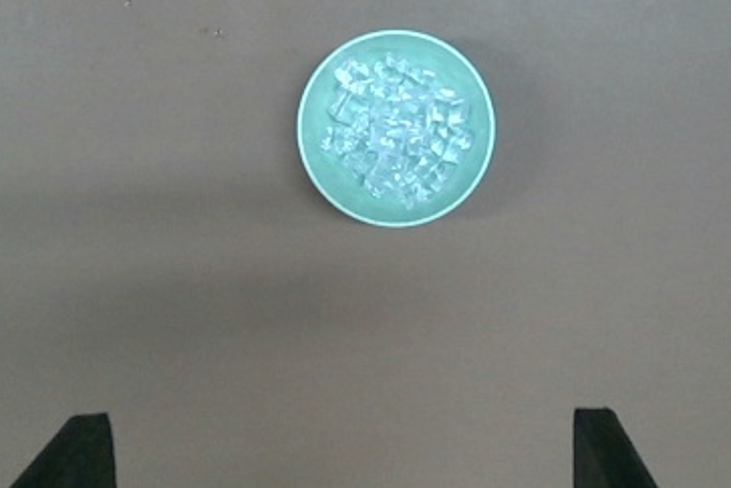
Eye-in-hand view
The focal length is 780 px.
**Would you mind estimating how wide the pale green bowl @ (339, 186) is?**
approximately 135 millimeters

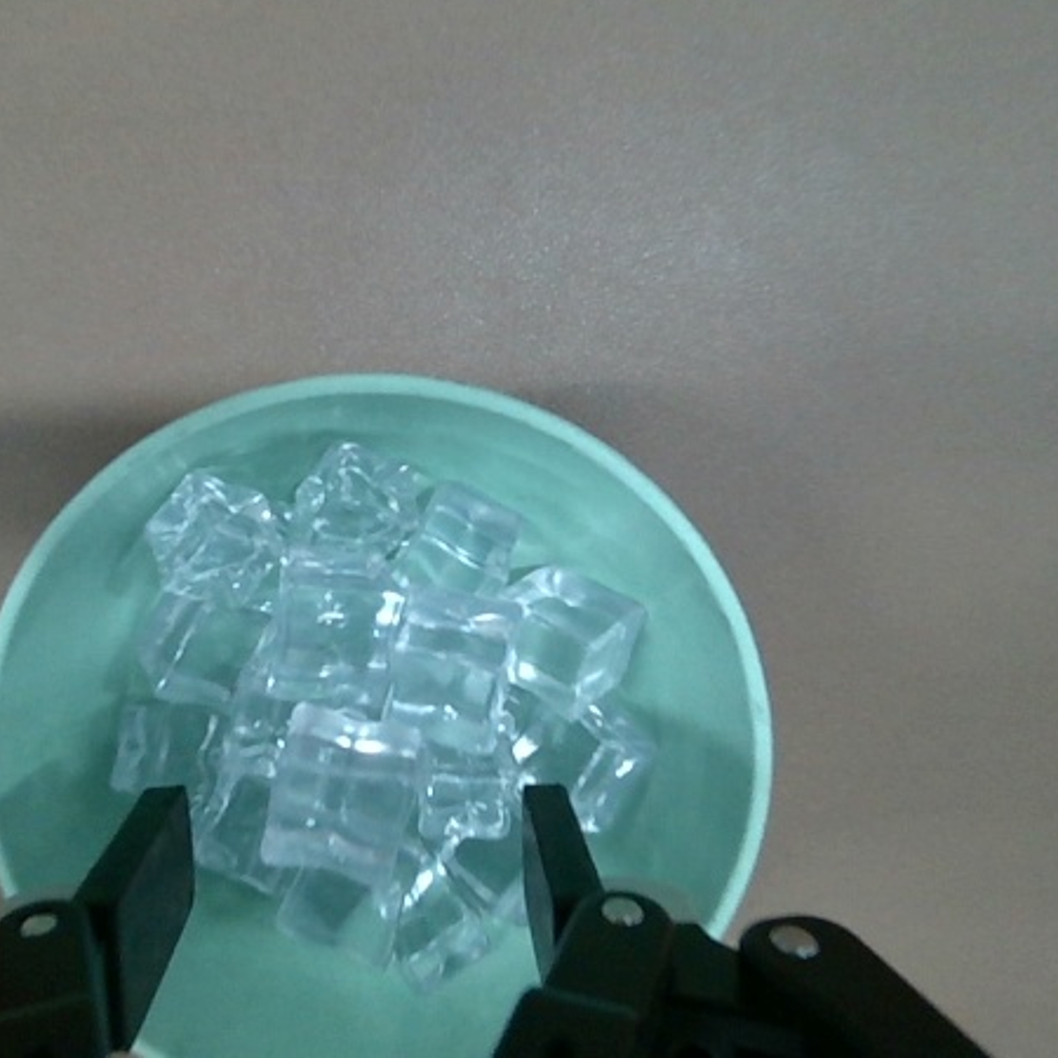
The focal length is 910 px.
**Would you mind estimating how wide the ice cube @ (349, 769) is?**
approximately 29 millimeters

